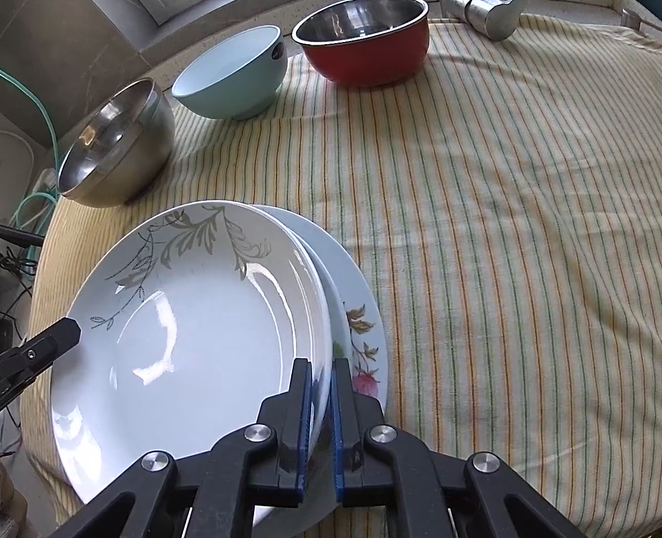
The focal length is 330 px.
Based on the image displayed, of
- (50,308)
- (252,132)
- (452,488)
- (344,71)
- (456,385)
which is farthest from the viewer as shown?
(50,308)

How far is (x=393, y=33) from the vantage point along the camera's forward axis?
18.0 cm

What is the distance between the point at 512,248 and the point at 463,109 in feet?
0.369

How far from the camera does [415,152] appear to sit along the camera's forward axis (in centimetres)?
20.4

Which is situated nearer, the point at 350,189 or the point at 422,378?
the point at 422,378

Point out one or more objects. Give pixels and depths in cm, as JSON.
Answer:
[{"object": "striped cloth", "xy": [533, 230], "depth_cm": 16.5}, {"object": "flower-patterned plate", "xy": [361, 333], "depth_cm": 14.9}]

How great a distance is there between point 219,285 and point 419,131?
16.5cm

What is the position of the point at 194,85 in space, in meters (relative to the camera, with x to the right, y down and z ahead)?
(-0.126, -0.174, 0.260)

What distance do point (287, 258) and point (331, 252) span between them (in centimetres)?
2.8

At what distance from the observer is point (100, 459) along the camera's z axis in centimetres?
13.1

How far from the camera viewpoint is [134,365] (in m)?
0.170

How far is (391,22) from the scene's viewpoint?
0.231m

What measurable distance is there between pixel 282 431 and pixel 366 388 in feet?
0.222

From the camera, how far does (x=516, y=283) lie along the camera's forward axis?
0.519 feet

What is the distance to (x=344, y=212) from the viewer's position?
205 millimetres

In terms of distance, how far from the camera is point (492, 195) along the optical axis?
180mm

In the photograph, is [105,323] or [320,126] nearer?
[105,323]

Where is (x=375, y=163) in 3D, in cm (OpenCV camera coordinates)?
(3.0, -7.0, 21.1)
